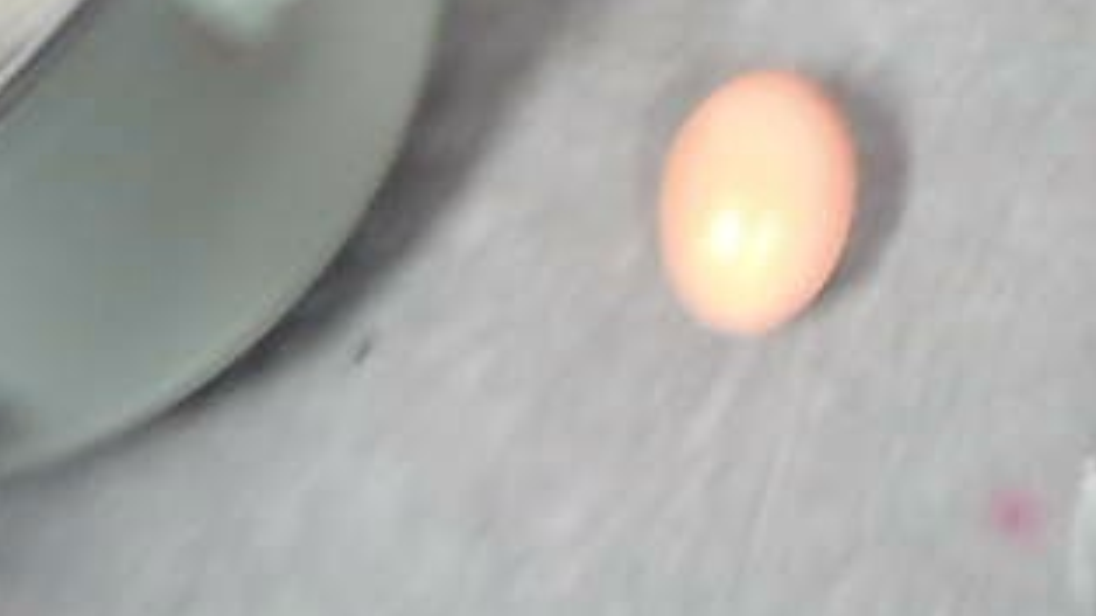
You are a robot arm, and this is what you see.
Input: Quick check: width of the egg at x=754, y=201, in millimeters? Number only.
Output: 43
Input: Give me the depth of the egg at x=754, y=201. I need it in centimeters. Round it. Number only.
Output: 34
